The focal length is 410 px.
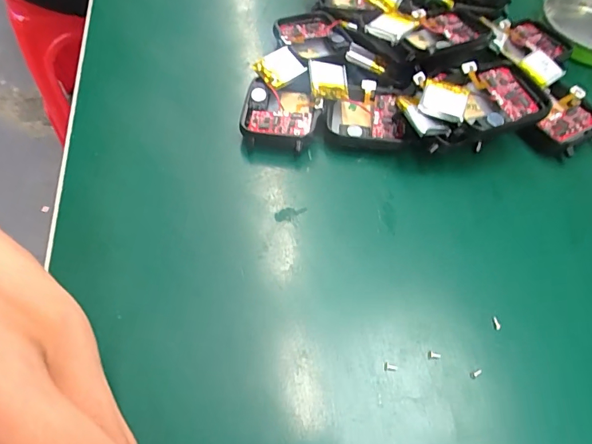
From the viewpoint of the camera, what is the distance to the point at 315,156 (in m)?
0.202

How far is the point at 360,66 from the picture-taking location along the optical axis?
8.30 inches

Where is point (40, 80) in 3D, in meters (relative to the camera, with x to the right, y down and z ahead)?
(-0.542, -0.301, 0.875)

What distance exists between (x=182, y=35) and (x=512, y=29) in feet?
0.656

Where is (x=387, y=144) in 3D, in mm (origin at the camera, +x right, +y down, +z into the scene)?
(43, -37, 195)

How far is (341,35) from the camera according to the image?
237 mm

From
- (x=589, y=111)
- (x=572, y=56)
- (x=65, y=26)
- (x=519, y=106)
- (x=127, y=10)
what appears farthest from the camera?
(x=65, y=26)

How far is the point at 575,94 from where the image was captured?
213 millimetres

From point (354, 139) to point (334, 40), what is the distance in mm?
78

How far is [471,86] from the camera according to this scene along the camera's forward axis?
19.2 cm

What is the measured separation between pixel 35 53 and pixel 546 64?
935 millimetres

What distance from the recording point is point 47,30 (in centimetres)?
80.0

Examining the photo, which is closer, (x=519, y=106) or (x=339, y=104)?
(x=519, y=106)

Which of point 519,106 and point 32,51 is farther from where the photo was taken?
point 32,51

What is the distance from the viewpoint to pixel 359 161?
20.0 cm

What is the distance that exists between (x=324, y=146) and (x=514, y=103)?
8.8cm

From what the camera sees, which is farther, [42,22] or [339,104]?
[42,22]

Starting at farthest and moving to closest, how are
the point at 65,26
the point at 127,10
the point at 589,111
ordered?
the point at 65,26
the point at 127,10
the point at 589,111

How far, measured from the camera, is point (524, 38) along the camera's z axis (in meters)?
0.244

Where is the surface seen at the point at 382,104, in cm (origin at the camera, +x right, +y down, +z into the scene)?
(4.4, -6.0, 20.9)

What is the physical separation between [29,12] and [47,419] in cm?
93.7

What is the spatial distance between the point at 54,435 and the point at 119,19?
0.830 feet

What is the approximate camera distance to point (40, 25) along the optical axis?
0.792m
